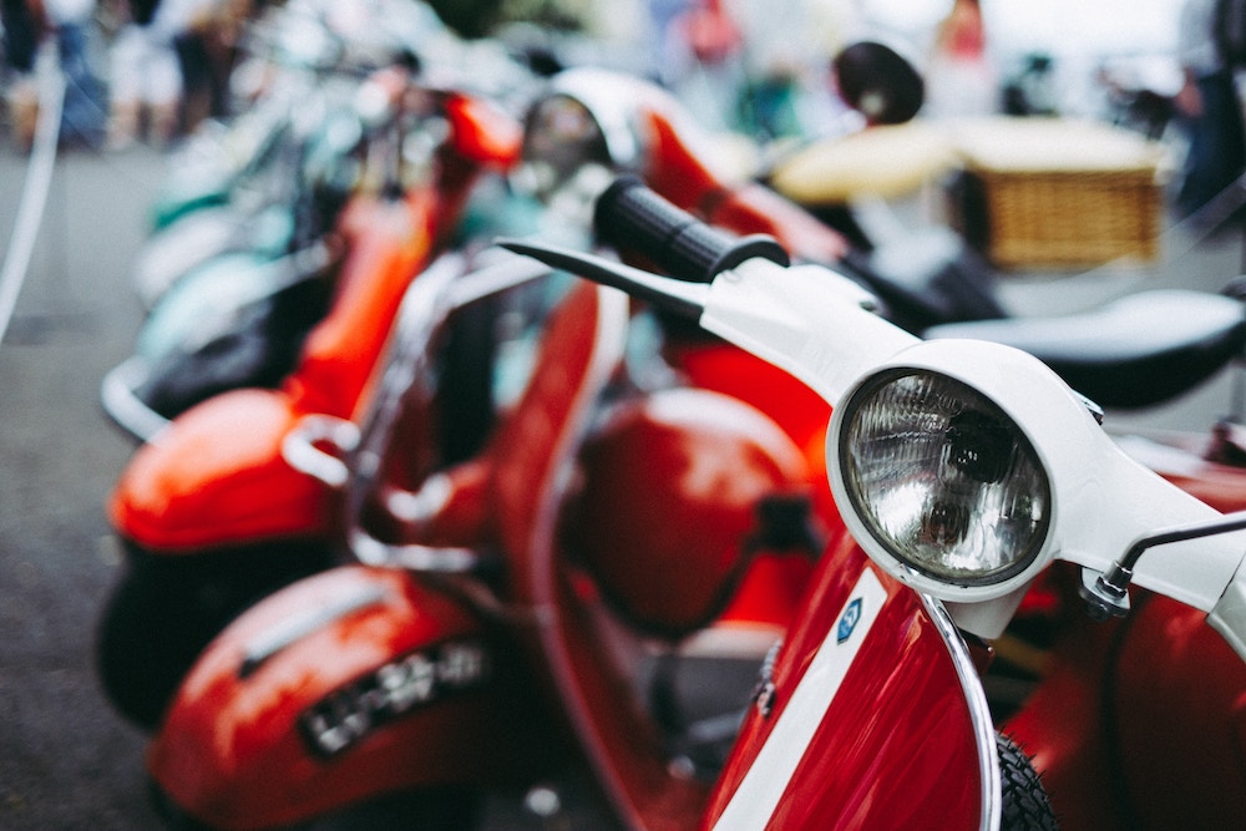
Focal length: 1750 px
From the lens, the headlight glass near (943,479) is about 35.5 in away.
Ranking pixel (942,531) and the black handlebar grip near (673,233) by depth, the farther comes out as the black handlebar grip near (673,233).
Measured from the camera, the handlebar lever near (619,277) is 38.6 in away.
